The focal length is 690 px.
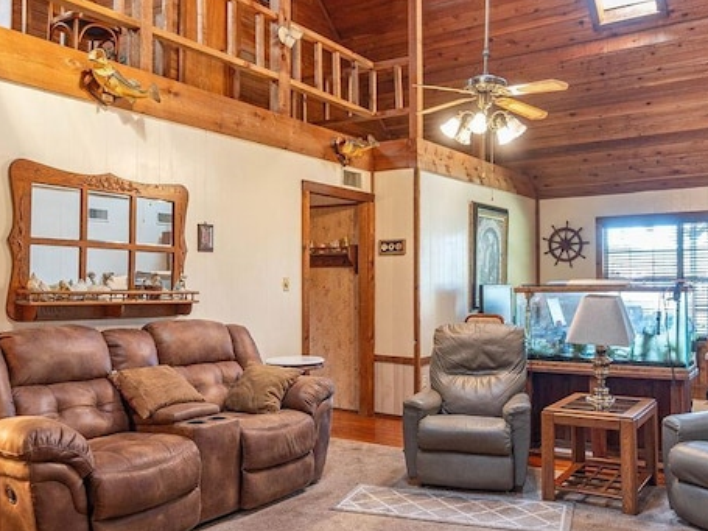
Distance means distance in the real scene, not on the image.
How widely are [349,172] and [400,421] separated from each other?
2428mm

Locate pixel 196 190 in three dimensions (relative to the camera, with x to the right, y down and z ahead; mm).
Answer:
(-1151, -550, 5124)

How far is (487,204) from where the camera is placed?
811cm

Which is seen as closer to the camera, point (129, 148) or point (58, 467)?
point (58, 467)

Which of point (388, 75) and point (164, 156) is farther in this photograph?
point (388, 75)

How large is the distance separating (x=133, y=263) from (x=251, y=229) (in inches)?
44.6

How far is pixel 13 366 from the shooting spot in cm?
367

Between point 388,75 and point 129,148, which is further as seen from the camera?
point 388,75

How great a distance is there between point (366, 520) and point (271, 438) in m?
0.73

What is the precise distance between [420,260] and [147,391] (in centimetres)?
333

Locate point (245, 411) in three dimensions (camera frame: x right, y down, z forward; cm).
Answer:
(-69, 93, 447)

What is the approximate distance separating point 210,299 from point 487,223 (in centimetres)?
396

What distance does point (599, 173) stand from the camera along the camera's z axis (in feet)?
28.5

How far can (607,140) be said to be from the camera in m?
7.99

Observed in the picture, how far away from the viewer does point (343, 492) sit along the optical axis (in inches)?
177

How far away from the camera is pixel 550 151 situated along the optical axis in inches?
335

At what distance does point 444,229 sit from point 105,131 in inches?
146

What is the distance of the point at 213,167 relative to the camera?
207 inches

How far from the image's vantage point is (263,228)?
18.6ft

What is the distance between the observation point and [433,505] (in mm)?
4222

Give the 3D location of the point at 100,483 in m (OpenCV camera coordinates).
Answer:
(-1.17, 1.01, 3.28)

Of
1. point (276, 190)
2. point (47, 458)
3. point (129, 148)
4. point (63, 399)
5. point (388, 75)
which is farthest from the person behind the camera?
point (388, 75)

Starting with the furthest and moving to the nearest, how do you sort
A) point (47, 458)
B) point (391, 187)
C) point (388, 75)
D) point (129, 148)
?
point (388, 75), point (391, 187), point (129, 148), point (47, 458)
